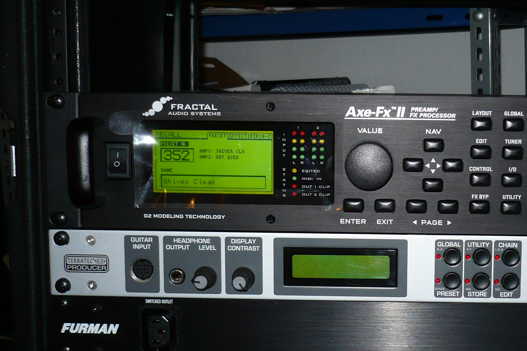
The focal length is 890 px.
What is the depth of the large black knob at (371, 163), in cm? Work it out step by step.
Edge pixels: (368, 141), (368, 190)
Physical size: about 3.1 cm
Apparent size = 190 - 141 = 49 px
Distance = focal length * physical size / apparent size = 890 * 3.1 / 49 = 56.3 cm
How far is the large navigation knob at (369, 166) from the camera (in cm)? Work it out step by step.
Edge pixels: (368, 141), (368, 190)
Physical size: about 3.2 cm
Apparent size = 190 - 141 = 49 px
Distance = focal length * physical size / apparent size = 890 * 3.2 / 49 = 58.1 cm
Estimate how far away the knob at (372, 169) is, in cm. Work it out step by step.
Edge pixels: (368, 141), (368, 190)
Physical size: about 3.2 cm
Apparent size = 190 - 141 = 49 px
Distance = focal length * physical size / apparent size = 890 * 3.2 / 49 = 58.1 cm
